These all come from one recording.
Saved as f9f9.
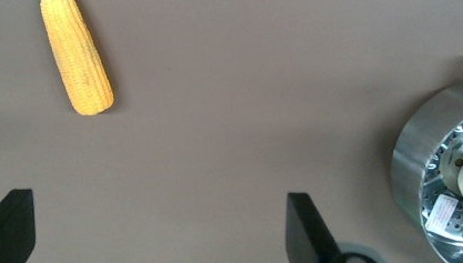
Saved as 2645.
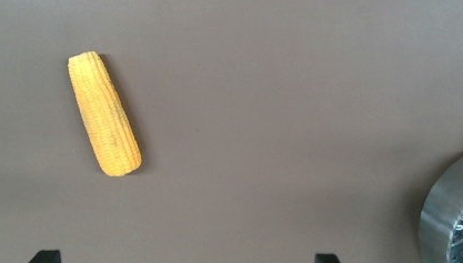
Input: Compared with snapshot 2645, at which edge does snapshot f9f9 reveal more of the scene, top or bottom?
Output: bottom
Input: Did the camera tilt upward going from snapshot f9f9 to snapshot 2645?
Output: yes
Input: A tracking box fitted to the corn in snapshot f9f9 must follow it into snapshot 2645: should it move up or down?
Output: down
